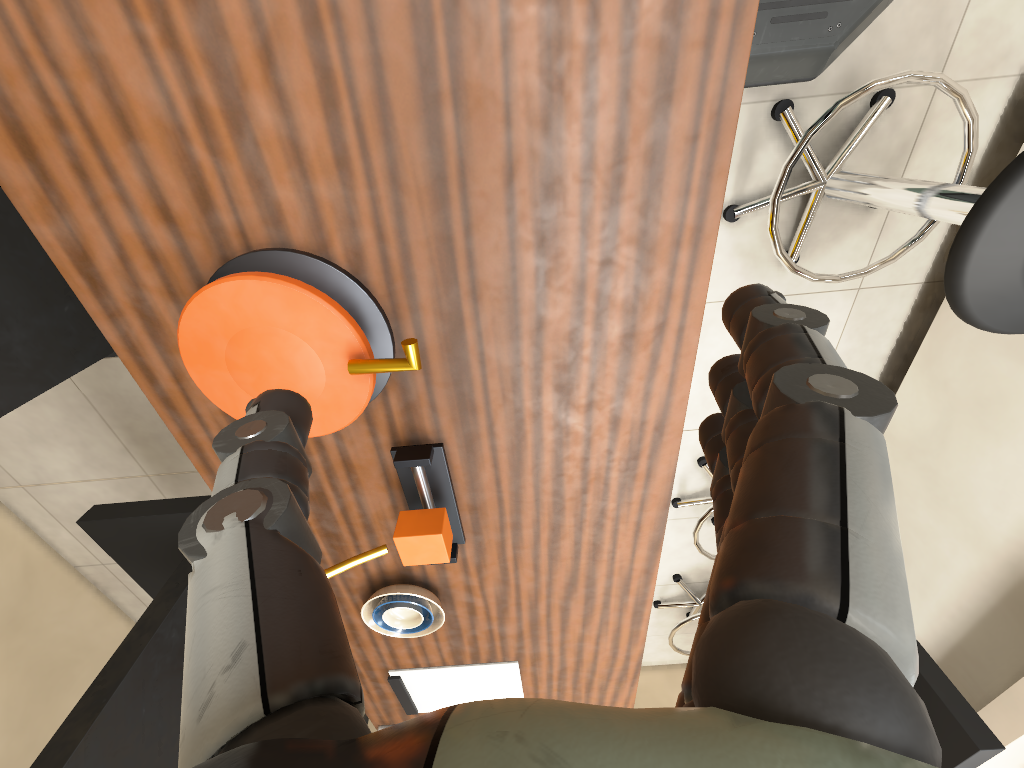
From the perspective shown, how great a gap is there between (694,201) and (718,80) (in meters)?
0.12

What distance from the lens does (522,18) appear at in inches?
15.79

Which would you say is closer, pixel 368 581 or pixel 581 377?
pixel 581 377

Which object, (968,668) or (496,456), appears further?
(968,668)

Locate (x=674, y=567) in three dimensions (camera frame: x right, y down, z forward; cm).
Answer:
(86.4, 97.6, 214.7)

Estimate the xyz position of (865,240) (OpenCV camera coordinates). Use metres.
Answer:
(1.101, -0.447, 1.257)

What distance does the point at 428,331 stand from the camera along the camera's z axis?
57.8cm

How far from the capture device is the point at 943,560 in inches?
51.59

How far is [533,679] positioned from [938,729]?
1.05m

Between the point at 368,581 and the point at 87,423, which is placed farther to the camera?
the point at 87,423

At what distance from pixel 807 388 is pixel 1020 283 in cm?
92.2

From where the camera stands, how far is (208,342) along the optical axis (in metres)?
0.49

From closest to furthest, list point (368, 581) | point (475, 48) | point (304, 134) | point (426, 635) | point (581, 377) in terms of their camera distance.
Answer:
1. point (475, 48)
2. point (304, 134)
3. point (581, 377)
4. point (368, 581)
5. point (426, 635)

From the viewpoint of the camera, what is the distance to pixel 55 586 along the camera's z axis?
193.0cm

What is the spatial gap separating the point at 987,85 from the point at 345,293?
168.4 centimetres

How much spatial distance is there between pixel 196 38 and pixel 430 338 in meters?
0.39

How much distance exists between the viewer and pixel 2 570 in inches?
68.69

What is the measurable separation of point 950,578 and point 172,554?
2385 mm

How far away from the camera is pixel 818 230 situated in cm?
123.7

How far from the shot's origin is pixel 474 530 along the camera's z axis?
0.81 meters

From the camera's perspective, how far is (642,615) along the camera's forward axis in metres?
1.00

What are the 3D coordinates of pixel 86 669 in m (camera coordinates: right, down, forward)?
(-2.140, 1.436, 2.030)

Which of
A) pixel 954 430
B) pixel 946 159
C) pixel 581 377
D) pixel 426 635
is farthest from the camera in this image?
pixel 954 430
